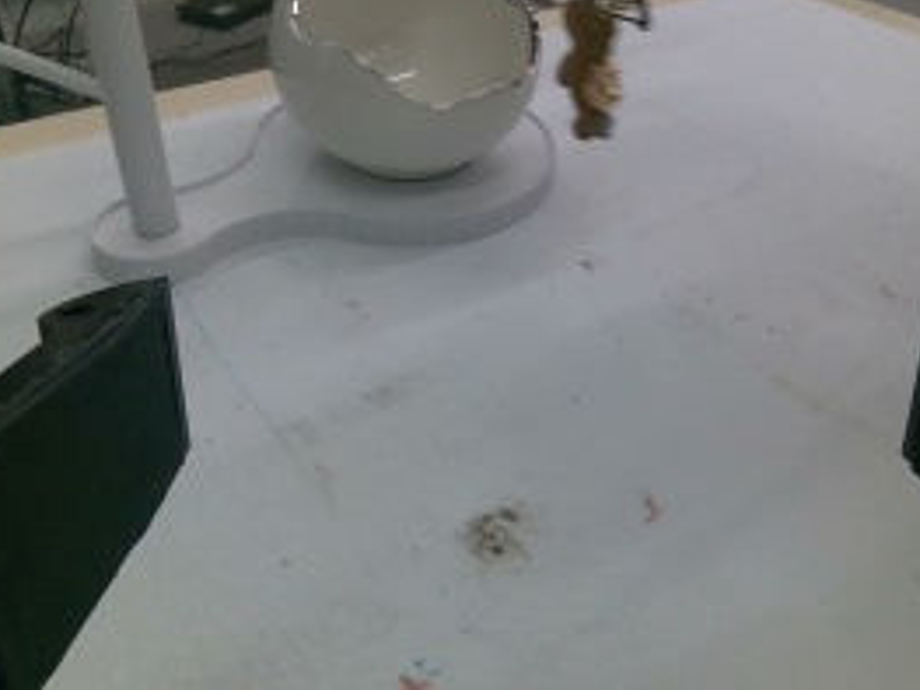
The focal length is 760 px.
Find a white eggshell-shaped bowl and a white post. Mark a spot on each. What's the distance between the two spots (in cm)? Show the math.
White eggshell-shaped bowl: pixel (404, 61), depth ≈ 42.7 cm
White post: pixel (120, 61), depth ≈ 29.7 cm
Difference in the image plane ≈ 10.6 cm
Depth difference = 42.7 − 29.7 = 13.0 cm
Total distance = √(difference in the image plane² + depth difference²) = √(10.6² + 13.0²) = 16.8 cm
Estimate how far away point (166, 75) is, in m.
2.02
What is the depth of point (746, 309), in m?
0.35
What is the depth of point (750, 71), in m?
0.58
